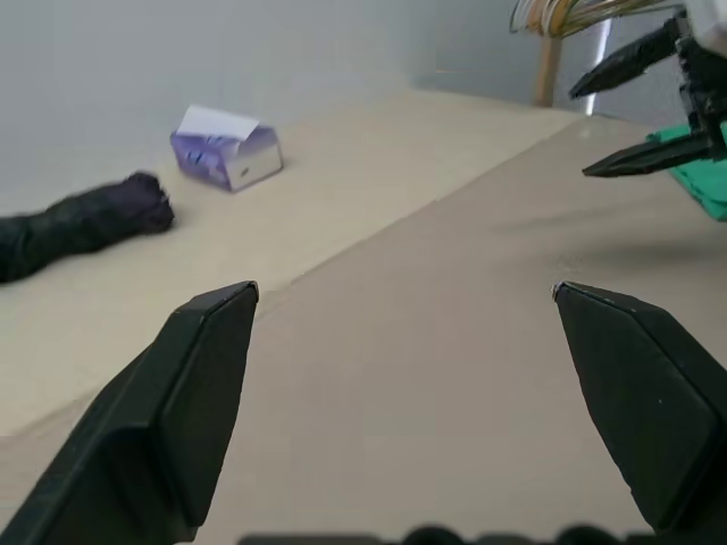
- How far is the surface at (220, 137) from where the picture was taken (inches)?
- The camera sees the surface at (220, 137) at a depth of 21.7 inches.
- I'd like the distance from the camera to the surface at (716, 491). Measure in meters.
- Looking through the camera, the surface at (716, 491) is about 0.062 meters away.
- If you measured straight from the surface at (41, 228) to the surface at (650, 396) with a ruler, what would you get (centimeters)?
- A straight line from the surface at (41, 228) to the surface at (650, 396) would be 50.9 centimeters long.
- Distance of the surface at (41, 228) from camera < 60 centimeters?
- Yes
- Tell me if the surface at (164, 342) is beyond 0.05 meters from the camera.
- Yes
